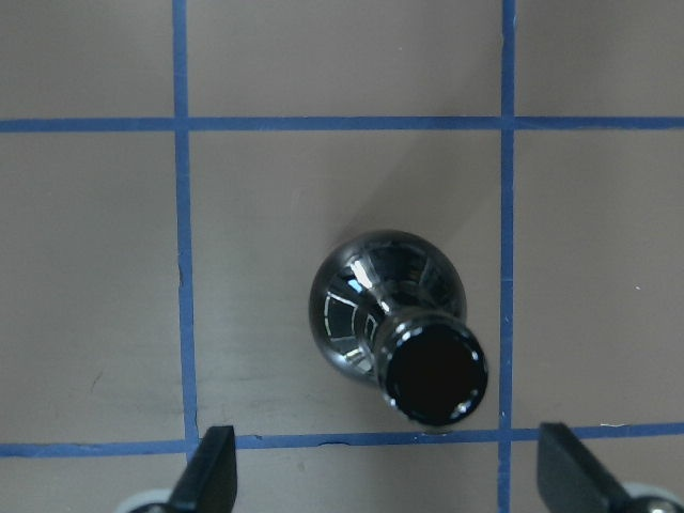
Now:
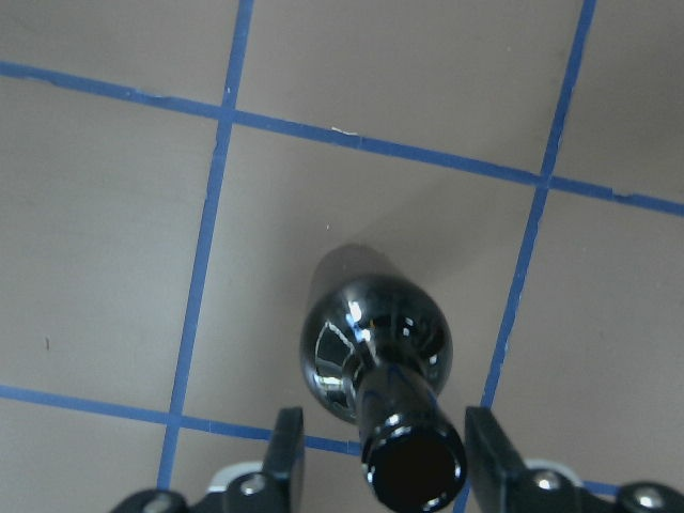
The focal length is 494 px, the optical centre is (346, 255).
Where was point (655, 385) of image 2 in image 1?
out of view
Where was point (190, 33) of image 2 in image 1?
hidden
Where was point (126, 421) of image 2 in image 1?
out of view
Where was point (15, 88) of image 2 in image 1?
[313, 454]
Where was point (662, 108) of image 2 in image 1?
out of view
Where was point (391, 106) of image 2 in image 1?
[649, 392]
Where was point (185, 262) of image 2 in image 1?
out of view
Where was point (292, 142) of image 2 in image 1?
hidden
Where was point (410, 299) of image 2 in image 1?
moved
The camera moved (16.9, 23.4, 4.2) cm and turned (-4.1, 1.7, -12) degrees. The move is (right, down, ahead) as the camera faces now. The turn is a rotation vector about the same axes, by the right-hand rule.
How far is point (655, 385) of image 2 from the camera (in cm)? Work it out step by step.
Match in image 1: out of view, so can't triangulate
Depth by eye ≈ 40.2 cm
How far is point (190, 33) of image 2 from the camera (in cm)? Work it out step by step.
Match in image 1: hidden, so can't triangulate
Depth by eye ≈ 34.7 cm
